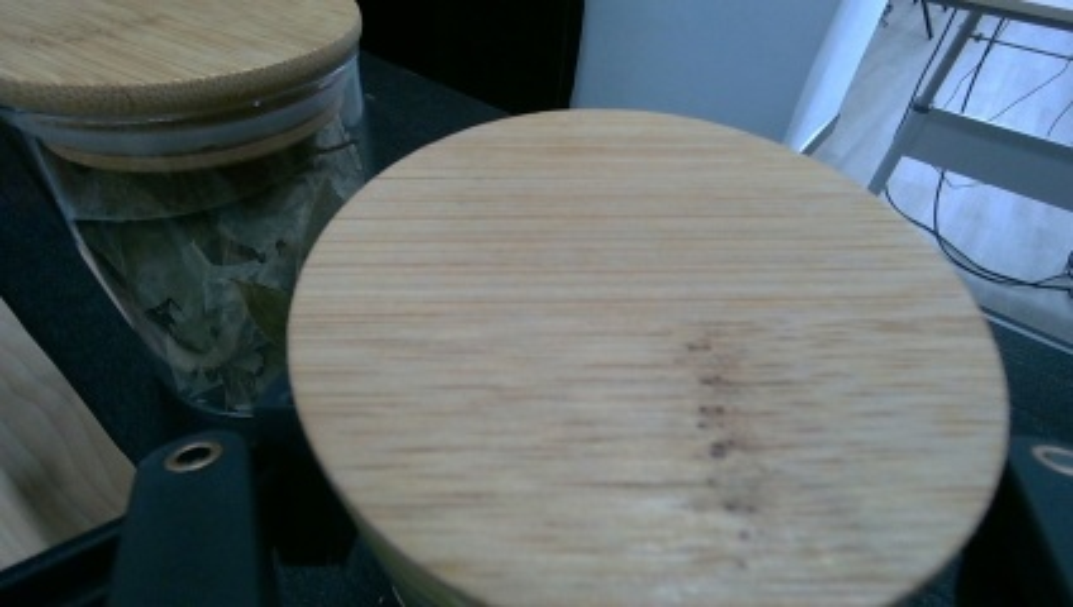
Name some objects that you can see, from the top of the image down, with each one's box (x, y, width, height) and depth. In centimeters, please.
- white metal table frame: [868, 0, 205, 210]; 138.8 cm
- white cabinet: [572, 0, 314, 149]; 147.0 cm
- black cable: [883, 175, 190, 118]; 163.8 cm

